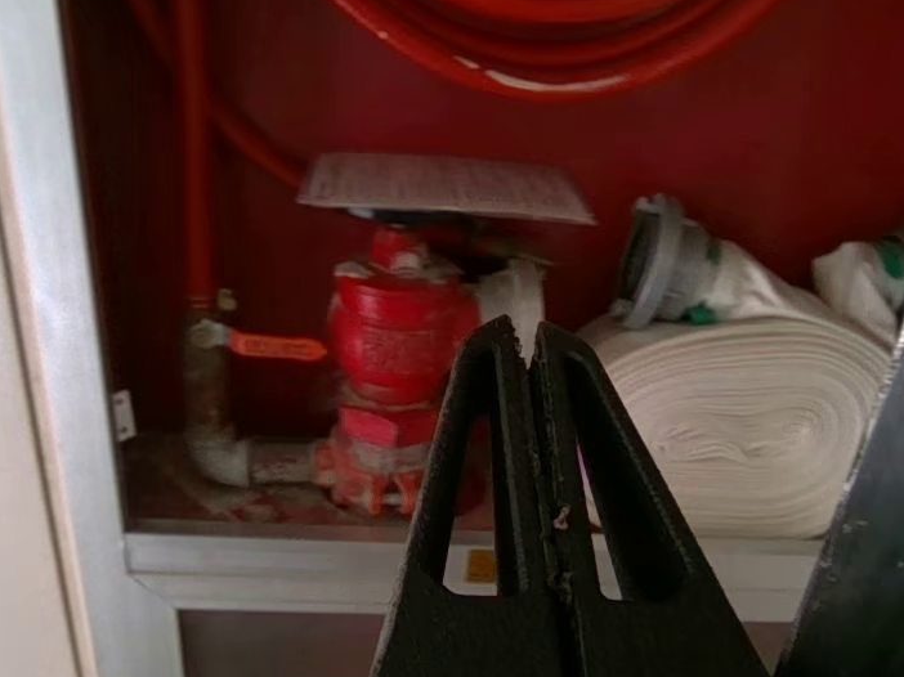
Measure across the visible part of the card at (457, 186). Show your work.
True size: about 18.2 cm
Edges: (305, 177), (579, 194)
Size in pixels = sqrt((579 - 305)^2 + (194 - 177)^2) = 275 px
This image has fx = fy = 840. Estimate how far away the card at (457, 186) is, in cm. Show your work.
Depth = focal length * true size / size in pixels = 840 * 18.2 / 275 = 55.6 cm
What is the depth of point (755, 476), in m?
0.65
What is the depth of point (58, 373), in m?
0.53
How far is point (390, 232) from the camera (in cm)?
58.7
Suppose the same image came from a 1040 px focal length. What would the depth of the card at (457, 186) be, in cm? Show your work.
Depth = focal length * true size / size in pixels = 1040 * 18.2 / 275 = 68.8 cm
